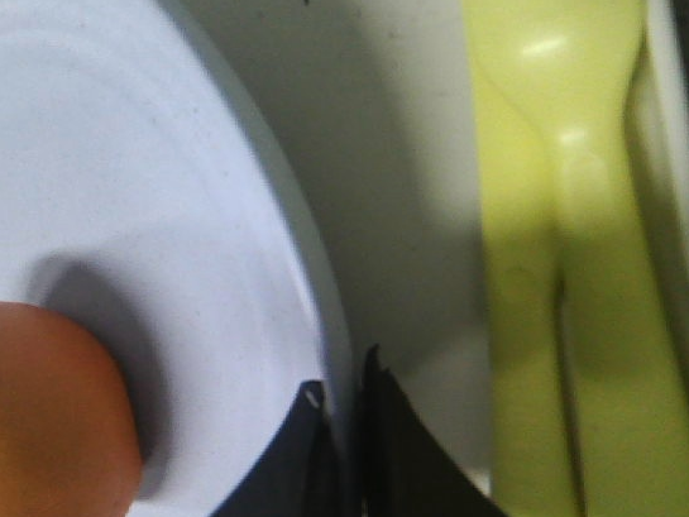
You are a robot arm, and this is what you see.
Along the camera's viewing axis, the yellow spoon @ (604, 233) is 10cm out.
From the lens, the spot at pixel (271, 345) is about 14cm away.
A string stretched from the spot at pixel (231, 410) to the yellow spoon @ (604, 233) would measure 10cm.
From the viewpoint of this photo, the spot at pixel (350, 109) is 13cm away.
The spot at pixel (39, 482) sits 14cm from the camera.
